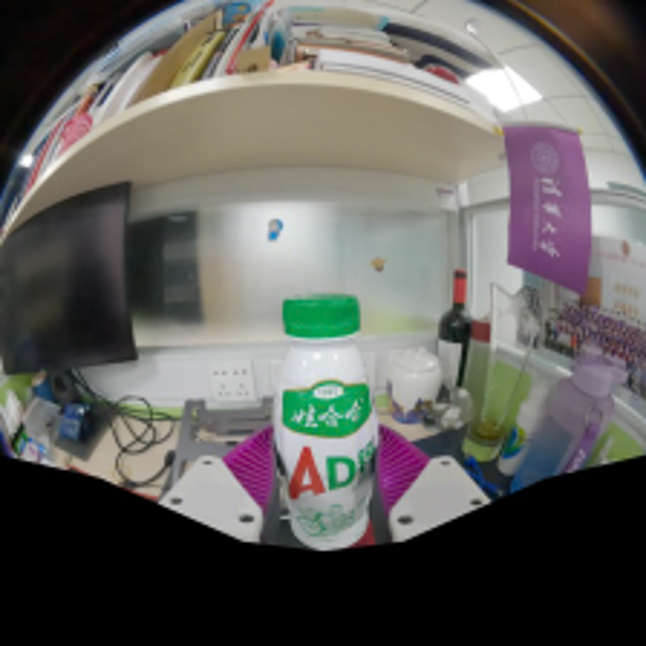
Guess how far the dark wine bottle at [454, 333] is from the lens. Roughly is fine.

Around 43 cm.

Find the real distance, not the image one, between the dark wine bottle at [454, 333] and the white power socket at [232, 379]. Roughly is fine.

Around 42 cm.

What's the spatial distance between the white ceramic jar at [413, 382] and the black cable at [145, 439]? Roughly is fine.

Around 50 cm.

